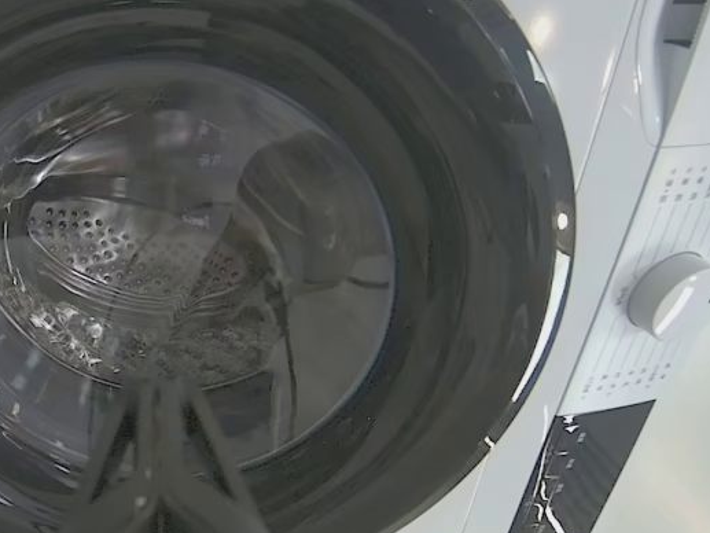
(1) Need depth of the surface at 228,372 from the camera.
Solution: The range from the camera to the surface at 228,372 is 0.492 m.
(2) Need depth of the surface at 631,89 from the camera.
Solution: The range from the camera to the surface at 631,89 is 0.451 m.
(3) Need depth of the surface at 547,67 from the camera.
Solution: The range from the camera to the surface at 547,67 is 0.430 m.
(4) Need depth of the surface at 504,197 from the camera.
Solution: The range from the camera to the surface at 504,197 is 0.409 m.
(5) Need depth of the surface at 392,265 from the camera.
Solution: The range from the camera to the surface at 392,265 is 0.434 m.
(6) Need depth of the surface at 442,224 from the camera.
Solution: The range from the camera to the surface at 442,224 is 0.416 m.
